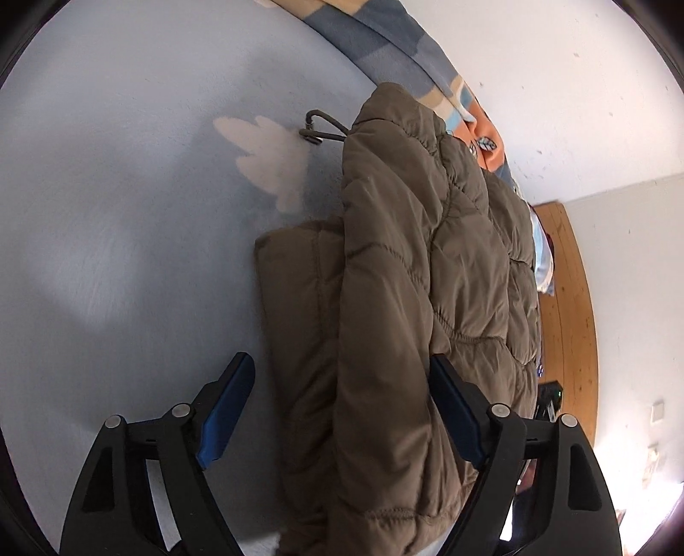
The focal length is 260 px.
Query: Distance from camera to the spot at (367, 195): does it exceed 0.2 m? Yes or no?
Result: no
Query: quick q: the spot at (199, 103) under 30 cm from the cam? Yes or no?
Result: yes
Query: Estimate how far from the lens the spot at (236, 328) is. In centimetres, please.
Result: approx. 11.9 cm
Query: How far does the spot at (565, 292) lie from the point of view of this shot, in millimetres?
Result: approx. 918 mm
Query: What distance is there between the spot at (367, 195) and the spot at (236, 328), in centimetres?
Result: approx. 8.7 cm
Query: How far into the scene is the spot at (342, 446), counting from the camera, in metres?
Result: approx. 0.090 m
